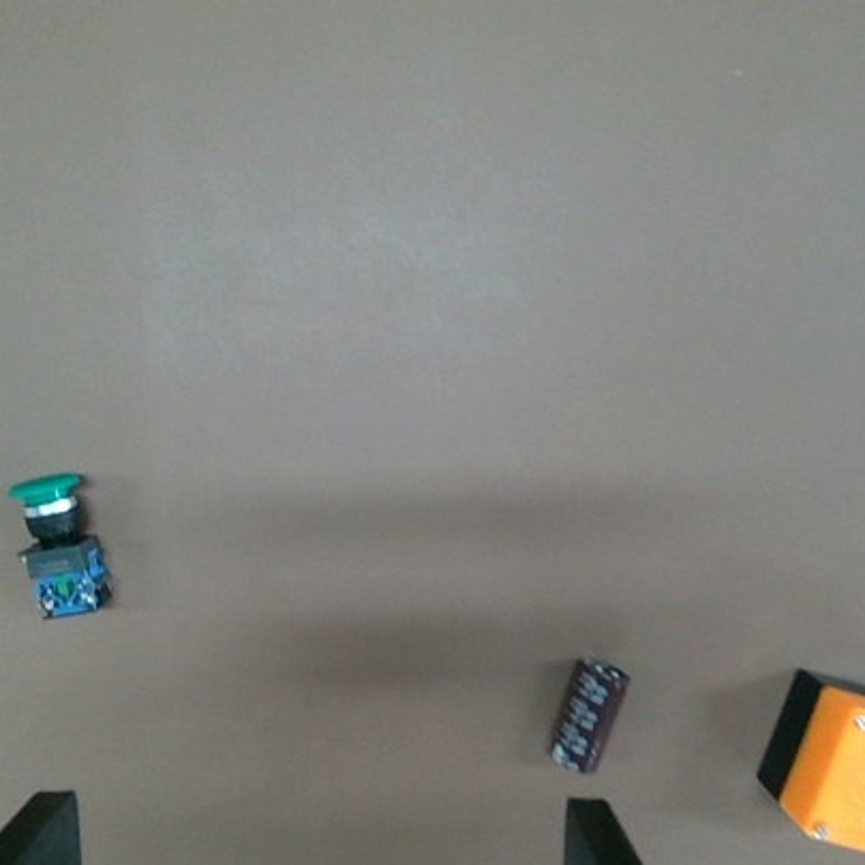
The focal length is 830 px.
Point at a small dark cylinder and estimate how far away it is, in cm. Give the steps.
Position in the image: (587, 714)
Endpoints: (567, 769), (605, 664)
Size in the image = √((605 - 567)² + (769 - 664)²) = 112 px
Actual size ≈ 6.6 cm
Depth = focal length · actual size / size in the image = 830 · 6.6 / 112 = 48.9 cm
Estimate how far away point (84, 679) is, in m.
0.502
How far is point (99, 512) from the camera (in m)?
0.484
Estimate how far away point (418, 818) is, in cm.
51.8
